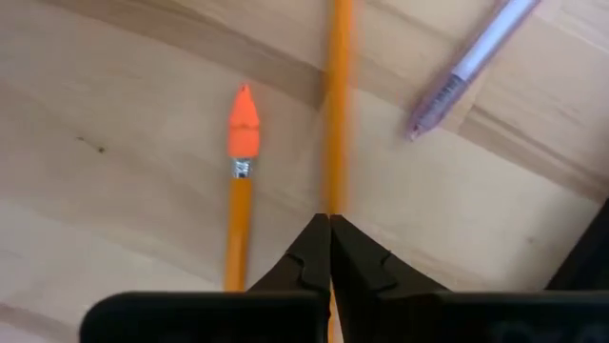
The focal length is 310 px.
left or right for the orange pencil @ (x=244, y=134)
left

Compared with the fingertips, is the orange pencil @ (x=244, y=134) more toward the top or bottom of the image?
top

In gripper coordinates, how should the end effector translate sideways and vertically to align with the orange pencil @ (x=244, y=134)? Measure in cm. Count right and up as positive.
-3.1, 3.0

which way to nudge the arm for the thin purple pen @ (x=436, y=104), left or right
right

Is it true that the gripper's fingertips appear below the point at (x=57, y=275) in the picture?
no

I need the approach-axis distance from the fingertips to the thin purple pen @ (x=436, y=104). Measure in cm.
1.6

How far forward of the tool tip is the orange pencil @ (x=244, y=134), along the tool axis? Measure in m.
0.011

